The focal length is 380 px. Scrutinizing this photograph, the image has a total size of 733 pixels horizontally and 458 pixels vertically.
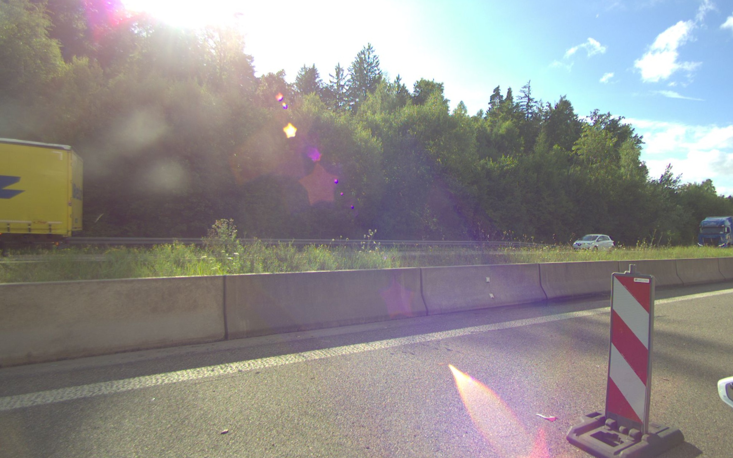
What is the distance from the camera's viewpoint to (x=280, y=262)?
245 inches

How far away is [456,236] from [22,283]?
35026 millimetres

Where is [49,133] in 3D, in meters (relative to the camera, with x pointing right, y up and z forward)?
(-16.70, 4.84, 20.11)

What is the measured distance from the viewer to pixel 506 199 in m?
43.1

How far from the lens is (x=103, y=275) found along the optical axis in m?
5.03

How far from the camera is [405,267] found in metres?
6.97

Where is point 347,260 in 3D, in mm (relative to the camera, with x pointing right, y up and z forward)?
(-344, -558, 7012)

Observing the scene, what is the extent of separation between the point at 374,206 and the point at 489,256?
25.5 m

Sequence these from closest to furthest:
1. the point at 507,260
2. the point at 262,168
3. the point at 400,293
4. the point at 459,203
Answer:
1. the point at 400,293
2. the point at 507,260
3. the point at 262,168
4. the point at 459,203

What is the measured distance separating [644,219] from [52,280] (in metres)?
70.5

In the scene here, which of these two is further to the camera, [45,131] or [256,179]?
[256,179]

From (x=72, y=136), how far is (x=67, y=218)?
34.0 ft

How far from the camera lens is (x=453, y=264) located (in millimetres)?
7552

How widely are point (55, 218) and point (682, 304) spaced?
18.5 meters

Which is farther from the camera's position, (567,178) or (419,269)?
(567,178)

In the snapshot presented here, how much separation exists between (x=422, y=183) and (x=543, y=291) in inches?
993

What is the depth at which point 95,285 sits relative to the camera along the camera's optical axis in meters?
4.62

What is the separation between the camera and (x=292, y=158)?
29354 mm

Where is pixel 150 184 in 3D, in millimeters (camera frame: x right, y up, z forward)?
(-13641, 2729, 24077)

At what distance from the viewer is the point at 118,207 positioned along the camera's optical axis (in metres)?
14.1

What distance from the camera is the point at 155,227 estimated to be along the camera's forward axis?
23911 mm

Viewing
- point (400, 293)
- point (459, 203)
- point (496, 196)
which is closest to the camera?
point (400, 293)

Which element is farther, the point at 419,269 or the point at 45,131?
the point at 45,131
